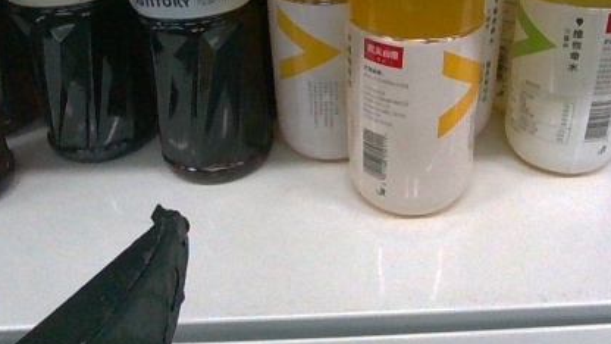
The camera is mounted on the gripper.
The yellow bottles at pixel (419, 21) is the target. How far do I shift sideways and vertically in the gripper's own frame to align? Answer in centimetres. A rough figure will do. 1 cm right, 3 cm down.
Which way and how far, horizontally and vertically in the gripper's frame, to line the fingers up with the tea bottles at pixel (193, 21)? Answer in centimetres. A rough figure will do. 10 cm left, 4 cm down.
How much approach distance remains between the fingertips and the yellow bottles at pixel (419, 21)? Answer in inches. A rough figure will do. 6 in.
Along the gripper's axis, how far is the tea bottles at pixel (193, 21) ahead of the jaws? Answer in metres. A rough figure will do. 0.18 m.
